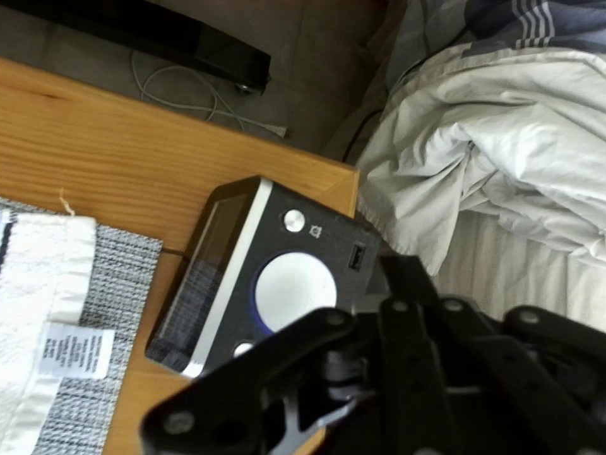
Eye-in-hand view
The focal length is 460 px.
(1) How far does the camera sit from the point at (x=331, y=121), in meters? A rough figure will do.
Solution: Close to 1.05 m.
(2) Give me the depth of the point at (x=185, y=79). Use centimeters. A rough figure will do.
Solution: Depth: 95 cm.
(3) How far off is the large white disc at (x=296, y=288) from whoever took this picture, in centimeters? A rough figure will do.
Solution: Close to 21 cm.
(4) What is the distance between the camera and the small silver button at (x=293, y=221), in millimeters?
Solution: I'd estimate 218 mm.
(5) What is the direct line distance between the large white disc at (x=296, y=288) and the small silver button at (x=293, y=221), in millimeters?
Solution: Around 32 mm, point to point.
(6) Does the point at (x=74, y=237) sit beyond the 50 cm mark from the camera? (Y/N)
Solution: N
